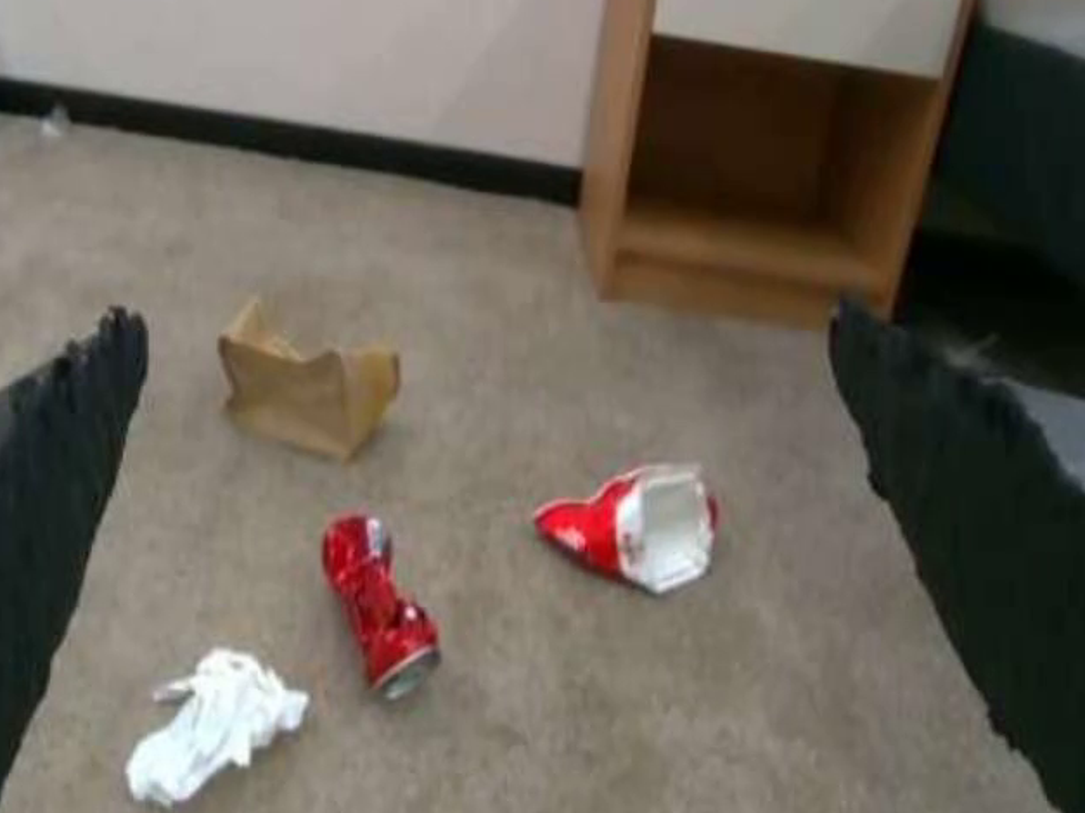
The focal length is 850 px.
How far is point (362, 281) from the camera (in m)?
1.149
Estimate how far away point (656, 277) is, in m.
1.187
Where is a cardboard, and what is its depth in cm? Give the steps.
Location: (322, 402)
Edge pixels: (218, 352), (383, 414)
Size in the image = √((383 − 218)² + (414 − 352)²) = 176 px
Actual size ≈ 16.4 cm
Distance from the camera = focal length × actual size / size in the image = 850 × 16.4 / 176 = 79.2 cm
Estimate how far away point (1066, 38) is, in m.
0.919
